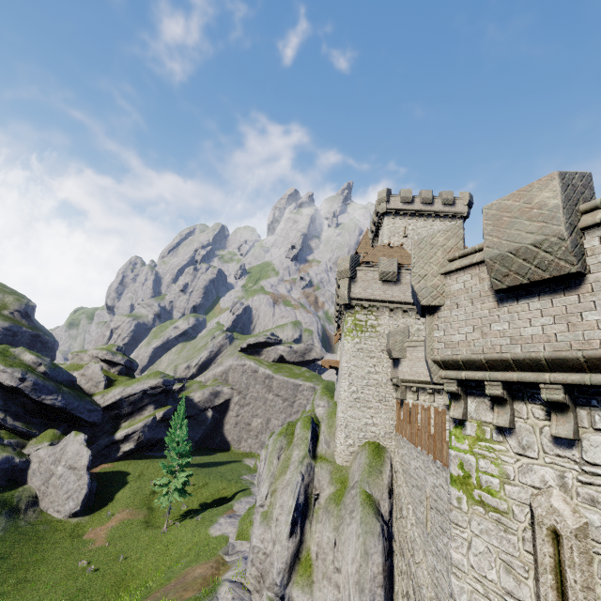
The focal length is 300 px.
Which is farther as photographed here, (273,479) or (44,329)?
(44,329)

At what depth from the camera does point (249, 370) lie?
62.6 metres

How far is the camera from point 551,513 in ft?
16.1

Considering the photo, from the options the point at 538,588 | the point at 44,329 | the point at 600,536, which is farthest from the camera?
the point at 44,329

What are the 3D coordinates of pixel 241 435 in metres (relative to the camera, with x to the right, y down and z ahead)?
(-11.66, 26.78, 59.72)

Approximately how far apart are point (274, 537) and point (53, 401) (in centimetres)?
3971

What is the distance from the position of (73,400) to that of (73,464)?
944 centimetres

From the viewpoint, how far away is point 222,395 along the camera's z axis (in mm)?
61781

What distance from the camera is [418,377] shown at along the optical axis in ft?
62.2

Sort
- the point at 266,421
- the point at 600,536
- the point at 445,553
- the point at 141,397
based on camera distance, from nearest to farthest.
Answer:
the point at 600,536 → the point at 445,553 → the point at 141,397 → the point at 266,421

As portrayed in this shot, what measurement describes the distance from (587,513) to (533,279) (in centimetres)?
372

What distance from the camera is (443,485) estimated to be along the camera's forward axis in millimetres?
12117

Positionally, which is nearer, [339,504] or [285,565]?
[285,565]

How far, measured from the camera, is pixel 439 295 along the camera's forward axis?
736 cm

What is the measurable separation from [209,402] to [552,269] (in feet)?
208

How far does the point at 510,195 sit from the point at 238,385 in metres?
62.8

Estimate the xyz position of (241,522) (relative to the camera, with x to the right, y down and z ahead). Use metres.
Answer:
(-5.26, 19.89, 26.91)

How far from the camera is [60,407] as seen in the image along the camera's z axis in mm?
40906

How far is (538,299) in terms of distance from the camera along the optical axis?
17.8 feet

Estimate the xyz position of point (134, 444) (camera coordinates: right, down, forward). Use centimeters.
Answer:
(-2582, 2246, 4681)

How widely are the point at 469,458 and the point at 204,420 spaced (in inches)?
2387

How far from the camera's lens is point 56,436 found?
133ft

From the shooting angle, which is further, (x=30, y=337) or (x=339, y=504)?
(x=30, y=337)
